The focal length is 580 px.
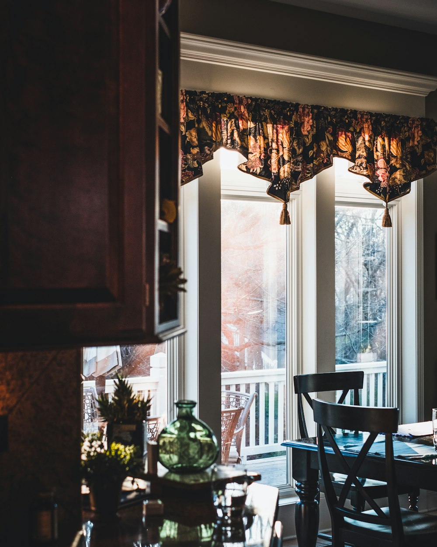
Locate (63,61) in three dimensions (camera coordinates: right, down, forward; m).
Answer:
(-0.33, -0.45, 1.23)

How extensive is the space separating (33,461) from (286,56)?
2.81m

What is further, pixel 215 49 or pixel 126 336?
pixel 215 49

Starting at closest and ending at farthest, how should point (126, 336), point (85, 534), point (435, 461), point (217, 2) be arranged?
point (126, 336) < point (85, 534) < point (435, 461) < point (217, 2)

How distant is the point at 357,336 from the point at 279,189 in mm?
1218

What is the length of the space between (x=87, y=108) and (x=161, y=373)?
7.46 ft

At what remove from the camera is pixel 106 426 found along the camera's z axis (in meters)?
1.80

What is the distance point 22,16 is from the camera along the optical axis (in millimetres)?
1223

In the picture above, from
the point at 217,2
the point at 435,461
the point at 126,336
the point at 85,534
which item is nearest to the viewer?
the point at 126,336

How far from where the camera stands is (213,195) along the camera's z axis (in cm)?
333

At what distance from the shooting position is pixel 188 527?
4.89 feet

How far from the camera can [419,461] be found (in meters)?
2.37

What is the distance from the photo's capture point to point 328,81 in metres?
3.66

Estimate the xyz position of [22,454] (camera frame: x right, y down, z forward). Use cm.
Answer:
(-50, 46, 148)

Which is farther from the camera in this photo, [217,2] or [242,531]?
[217,2]

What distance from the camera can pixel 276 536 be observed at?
66.1 inches

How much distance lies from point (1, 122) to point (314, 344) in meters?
2.75

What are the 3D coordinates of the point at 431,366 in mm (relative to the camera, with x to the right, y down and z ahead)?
(1492, 650, 4039)

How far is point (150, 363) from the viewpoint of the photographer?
3279 mm

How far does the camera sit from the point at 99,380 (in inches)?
123

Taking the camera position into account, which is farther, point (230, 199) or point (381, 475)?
point (230, 199)

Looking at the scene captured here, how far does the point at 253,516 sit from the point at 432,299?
2890 millimetres

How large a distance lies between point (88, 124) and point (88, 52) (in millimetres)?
158
